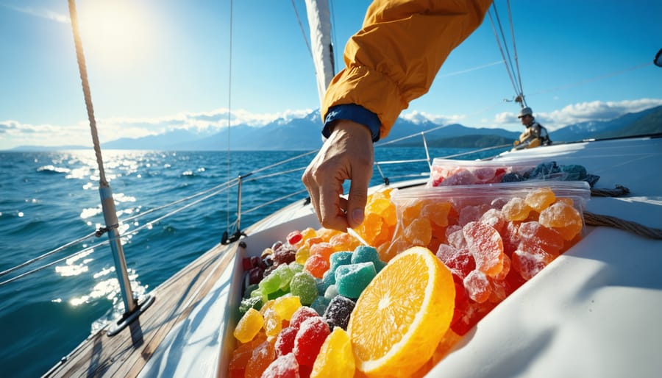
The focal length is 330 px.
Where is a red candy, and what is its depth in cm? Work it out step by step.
Location: (310, 340)
Edges: (300, 364), (320, 316)
Apparent size = √((320 - 300)² + (364 - 316)²) = 52 px
Real size ≈ 3.4 cm
Distance = focal length × real size / apparent size = 330 × 3.4 / 52 = 21.6 cm
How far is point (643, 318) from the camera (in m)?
0.15
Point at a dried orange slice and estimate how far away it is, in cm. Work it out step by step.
Location: (401, 314)
Edges: (368, 376), (434, 255)
Apparent size = √((434 - 368)² + (376 - 255)²) = 138 px
Real size ≈ 7.8 cm
Distance = focal length × real size / apparent size = 330 × 7.8 / 138 = 18.7 cm
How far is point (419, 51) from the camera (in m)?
0.27
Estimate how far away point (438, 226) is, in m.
0.29
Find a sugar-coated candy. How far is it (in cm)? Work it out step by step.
Location: (485, 247)
Edges: (472, 222), (497, 273)
Apparent size = √((497 - 472)² + (273 - 222)²) = 57 px
Real size ≈ 3.7 cm
Distance = focal length × real size / apparent size = 330 × 3.7 / 57 = 21.4 cm
